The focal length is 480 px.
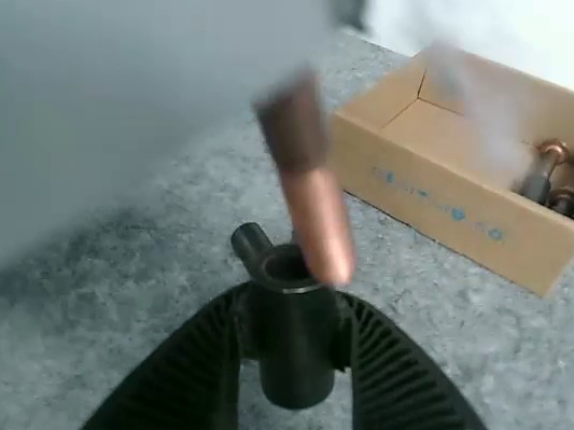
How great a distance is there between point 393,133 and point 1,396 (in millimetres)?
286

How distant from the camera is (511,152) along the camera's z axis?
0.355 metres

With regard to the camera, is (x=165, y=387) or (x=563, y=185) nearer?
(x=165, y=387)

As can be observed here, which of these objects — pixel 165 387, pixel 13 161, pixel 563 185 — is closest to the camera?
pixel 13 161

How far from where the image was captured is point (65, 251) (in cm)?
26.2

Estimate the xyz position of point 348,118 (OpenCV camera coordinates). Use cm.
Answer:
(3.6, -5.6, 27.8)

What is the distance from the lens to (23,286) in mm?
245

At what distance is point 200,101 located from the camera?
47 mm

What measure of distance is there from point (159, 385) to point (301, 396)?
41 mm

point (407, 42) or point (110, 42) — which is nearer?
point (110, 42)

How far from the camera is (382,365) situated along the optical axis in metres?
0.097

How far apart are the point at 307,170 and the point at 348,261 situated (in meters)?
0.027

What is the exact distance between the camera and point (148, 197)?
0.297 m

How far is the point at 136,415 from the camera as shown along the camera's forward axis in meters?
0.082

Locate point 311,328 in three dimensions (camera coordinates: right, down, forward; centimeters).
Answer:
(0.6, 2.5, 10.9)

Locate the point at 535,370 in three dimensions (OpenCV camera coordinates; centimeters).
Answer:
(11.9, 7.4, 22.7)

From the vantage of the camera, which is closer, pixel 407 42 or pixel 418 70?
pixel 418 70

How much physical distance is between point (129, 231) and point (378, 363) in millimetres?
208

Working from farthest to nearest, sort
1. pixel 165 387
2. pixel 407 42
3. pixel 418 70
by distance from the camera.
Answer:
1. pixel 407 42
2. pixel 418 70
3. pixel 165 387

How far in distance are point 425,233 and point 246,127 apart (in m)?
0.156

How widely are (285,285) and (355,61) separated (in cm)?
38.8

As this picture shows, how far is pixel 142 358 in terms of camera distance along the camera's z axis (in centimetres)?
22.0

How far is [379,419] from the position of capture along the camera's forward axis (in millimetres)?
84
